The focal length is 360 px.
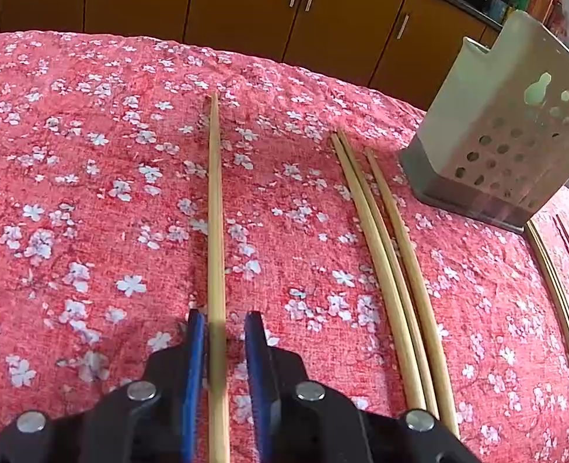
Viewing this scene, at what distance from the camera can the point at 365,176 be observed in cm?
22.9

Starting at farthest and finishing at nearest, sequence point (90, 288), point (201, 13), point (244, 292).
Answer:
point (201, 13), point (244, 292), point (90, 288)

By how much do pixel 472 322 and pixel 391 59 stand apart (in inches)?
54.65

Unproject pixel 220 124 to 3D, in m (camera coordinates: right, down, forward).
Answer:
(-0.038, -0.067, 0.214)

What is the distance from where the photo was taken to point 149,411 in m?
0.064

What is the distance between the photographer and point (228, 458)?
9.8 cm

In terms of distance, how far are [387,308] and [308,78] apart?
0.220m

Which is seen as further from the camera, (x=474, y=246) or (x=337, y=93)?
(x=337, y=93)

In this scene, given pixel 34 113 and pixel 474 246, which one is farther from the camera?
pixel 474 246

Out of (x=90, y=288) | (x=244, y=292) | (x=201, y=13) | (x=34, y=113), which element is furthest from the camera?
(x=201, y=13)

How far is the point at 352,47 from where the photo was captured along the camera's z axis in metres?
1.248

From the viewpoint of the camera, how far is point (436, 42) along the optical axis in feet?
4.076

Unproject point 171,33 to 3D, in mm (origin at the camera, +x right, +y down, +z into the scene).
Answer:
(-381, -719, 1107)

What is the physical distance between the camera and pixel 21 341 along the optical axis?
9.7 centimetres

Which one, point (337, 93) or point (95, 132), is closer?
point (95, 132)

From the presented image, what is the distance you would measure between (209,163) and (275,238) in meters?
0.055

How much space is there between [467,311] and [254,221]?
0.129 metres

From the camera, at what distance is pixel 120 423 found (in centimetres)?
5.7

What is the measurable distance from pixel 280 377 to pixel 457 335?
129 mm

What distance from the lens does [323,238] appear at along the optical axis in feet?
0.591

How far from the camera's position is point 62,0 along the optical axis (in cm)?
89.3

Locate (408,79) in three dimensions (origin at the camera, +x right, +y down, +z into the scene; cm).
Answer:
(55.2, -63.7, 137.8)

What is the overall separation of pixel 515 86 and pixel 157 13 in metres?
1.240
